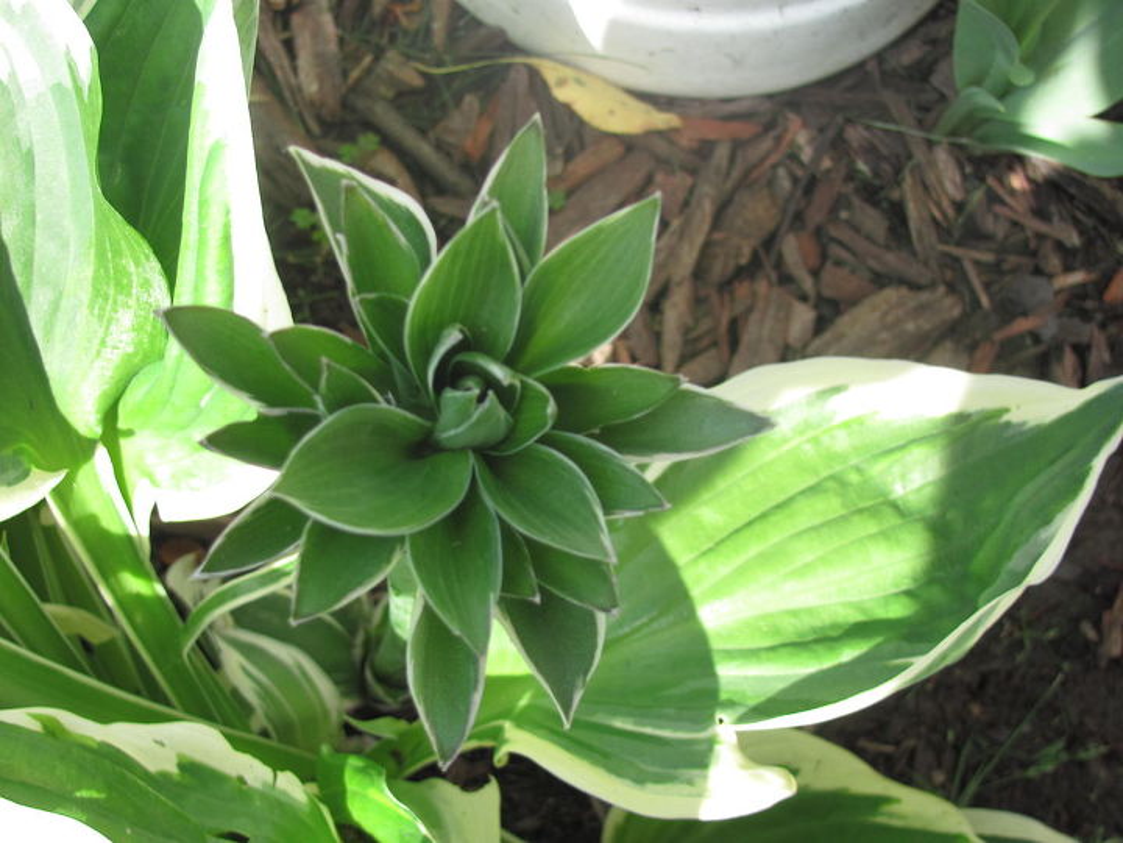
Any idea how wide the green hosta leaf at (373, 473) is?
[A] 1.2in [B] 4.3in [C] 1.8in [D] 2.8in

[A]

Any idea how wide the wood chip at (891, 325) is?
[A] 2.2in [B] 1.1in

[B]

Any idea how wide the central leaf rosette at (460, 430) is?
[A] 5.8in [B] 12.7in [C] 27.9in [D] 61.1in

[A]

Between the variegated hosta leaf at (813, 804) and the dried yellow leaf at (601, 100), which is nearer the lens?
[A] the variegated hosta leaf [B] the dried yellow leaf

[A]

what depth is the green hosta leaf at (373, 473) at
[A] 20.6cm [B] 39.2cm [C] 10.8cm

[B]

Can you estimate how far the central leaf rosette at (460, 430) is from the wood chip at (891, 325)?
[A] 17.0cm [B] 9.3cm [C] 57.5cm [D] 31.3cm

[D]

